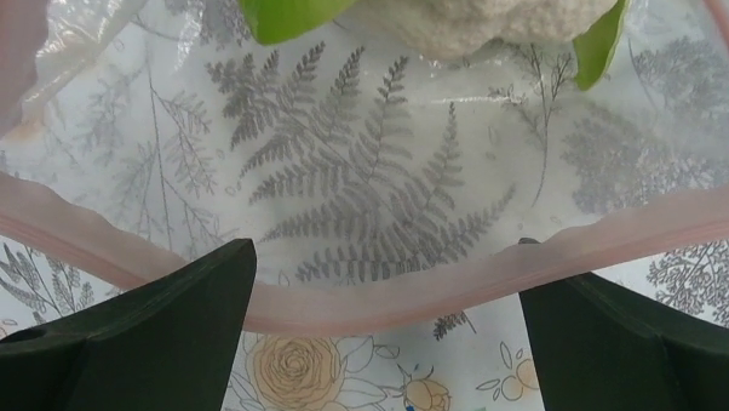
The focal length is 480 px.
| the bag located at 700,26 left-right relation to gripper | right |
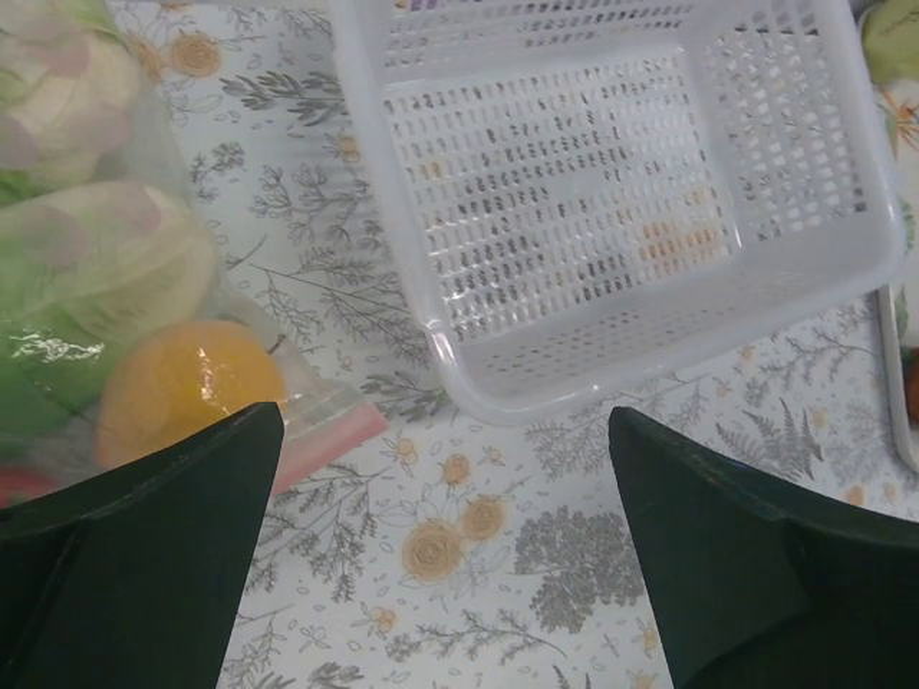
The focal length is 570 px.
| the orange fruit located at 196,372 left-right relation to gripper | left |
